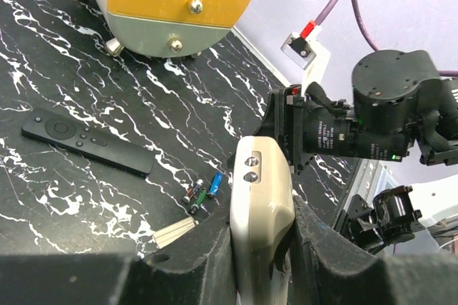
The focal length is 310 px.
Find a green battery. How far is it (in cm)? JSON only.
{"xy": [194, 208], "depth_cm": 43.3}
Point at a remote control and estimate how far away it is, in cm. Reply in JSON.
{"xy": [49, 127], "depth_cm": 36.3}
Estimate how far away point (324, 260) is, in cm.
7.0
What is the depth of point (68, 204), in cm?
34.7
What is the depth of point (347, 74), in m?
0.738
